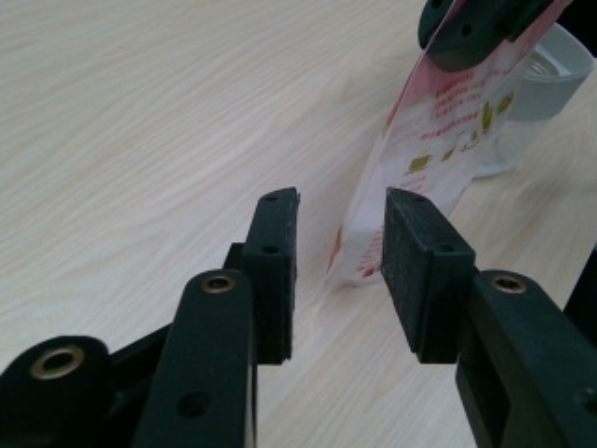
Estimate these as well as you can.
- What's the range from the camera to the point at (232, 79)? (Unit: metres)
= 0.377
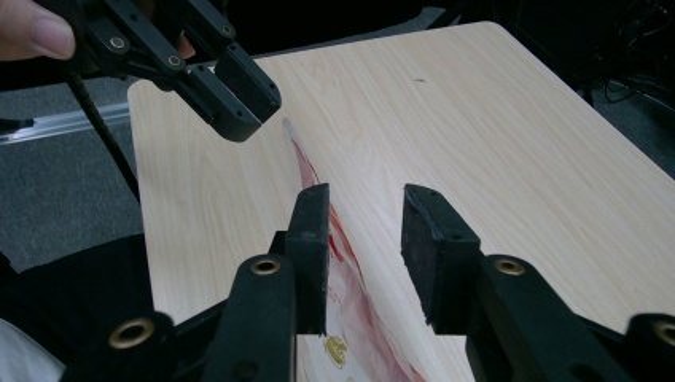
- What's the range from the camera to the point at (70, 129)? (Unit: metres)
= 1.139
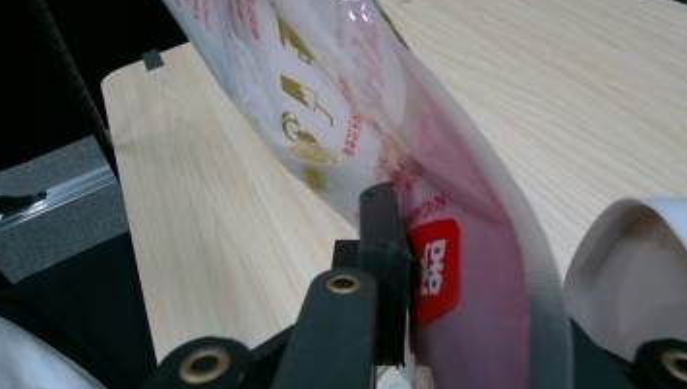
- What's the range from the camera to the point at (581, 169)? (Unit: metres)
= 0.318
